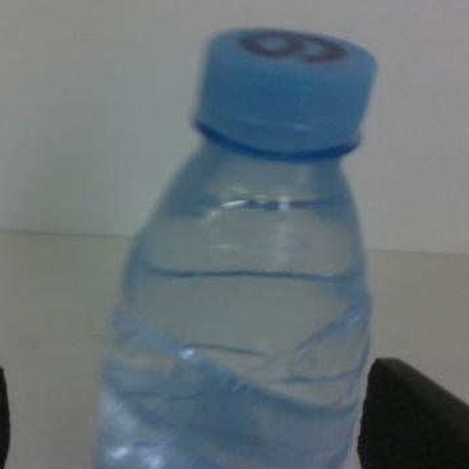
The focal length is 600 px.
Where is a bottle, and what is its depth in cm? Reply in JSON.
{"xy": [231, 395], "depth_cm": 25.9}
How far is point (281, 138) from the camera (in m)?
0.329
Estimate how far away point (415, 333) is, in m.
0.303
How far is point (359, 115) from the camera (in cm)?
32.1
